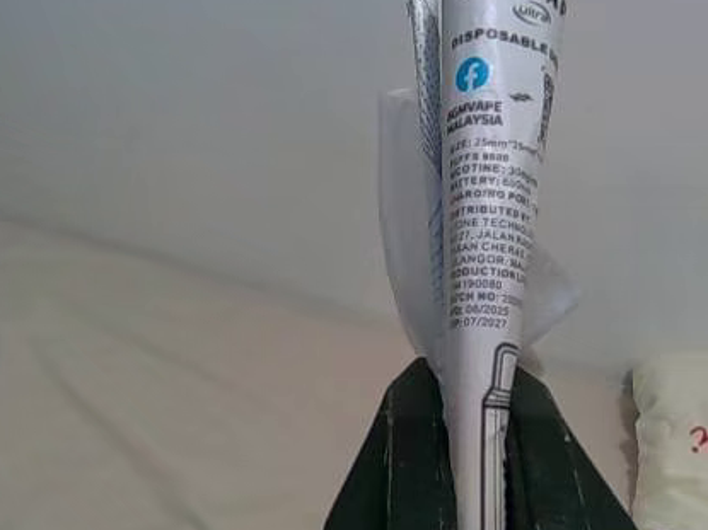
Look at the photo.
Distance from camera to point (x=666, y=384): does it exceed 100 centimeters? no
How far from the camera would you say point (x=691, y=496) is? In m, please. 0.625 meters
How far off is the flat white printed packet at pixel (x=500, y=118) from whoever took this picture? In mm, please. 93 millimeters
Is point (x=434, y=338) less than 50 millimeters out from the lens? no
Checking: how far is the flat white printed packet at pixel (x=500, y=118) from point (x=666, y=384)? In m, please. 0.771 meters
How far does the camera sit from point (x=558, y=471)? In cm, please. 7.4 centimeters
